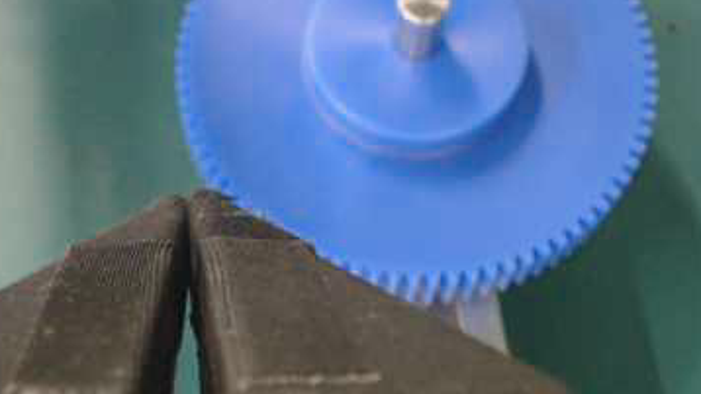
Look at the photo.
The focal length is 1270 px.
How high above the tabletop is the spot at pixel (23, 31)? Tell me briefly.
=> Relative to the tabletop, the height of the spot at pixel (23, 31) is 0.000 m.
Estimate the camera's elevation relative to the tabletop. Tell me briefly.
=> The lens's height over the tabletop is 0.334 m.
